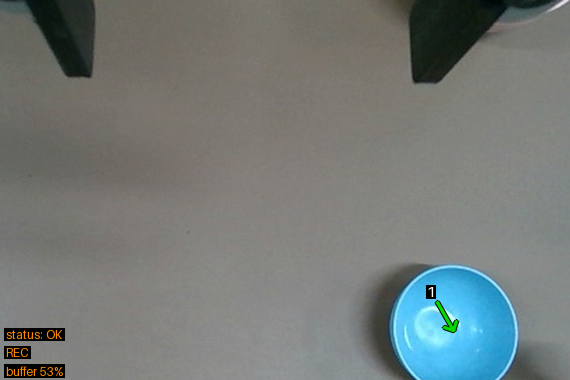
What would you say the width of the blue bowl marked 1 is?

~13.3 cm

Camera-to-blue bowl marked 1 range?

~59.8 cm

